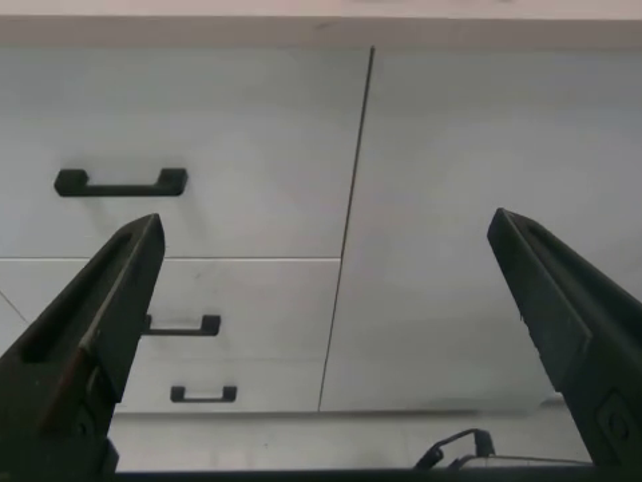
Pixel <345, 421> is how far from pixel <347, 271>, in millimeters? Number only.
519

Which is closest to the camera between pixel <439, 158> and pixel <347, 271>?
pixel <439, 158>

Determine whether pixel <345, 421> is positioned at a distance of less than 600 mm from the camera. Return a boolean.
False

How far does pixel <502, 350> lie from the point of view of this shot, in millimeters? Number only.
608

Estimate the distance from the camera to pixel <135, 180>. I need it in millimeters. Number only.
336

Straight-line distance, pixel <348, 332> to pixel <439, 158>, in millimeters? Number only.
278

900 mm — is pixel <348, 332> closer than that to the camera? Return a boolean.
True

Depth to pixel <599, 352>, please. I need it in millimeters. Number only.
84

